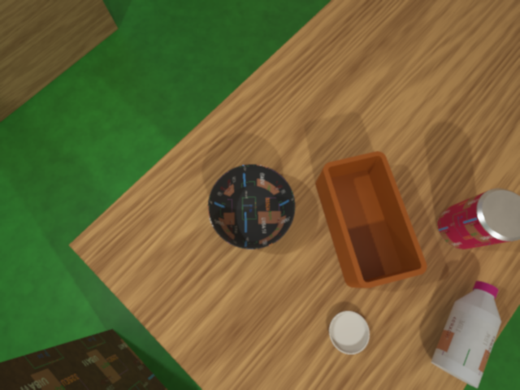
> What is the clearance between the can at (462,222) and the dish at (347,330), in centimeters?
19
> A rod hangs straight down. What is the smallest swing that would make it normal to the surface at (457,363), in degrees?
32
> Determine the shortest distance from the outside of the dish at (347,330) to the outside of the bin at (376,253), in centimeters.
4
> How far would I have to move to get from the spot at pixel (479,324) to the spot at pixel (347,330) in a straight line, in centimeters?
18
